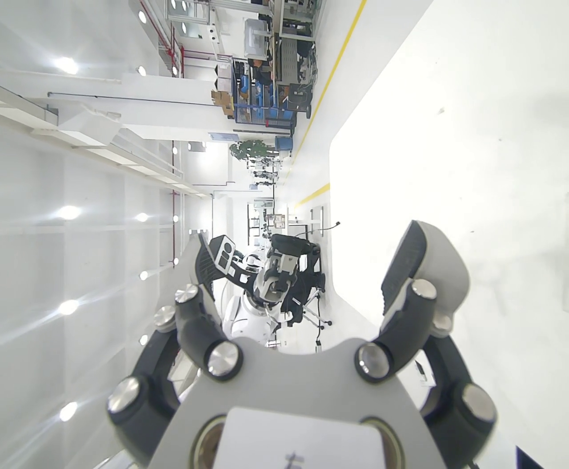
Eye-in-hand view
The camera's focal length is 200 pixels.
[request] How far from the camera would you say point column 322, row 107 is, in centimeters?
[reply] 299.9 centimeters
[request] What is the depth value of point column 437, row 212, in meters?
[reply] 0.305 meters
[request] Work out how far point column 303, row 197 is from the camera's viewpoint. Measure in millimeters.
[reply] 4339 millimeters
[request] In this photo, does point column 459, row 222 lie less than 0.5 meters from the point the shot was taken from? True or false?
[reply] true
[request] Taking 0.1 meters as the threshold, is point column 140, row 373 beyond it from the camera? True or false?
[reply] false
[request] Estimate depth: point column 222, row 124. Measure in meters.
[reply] 4.859 meters
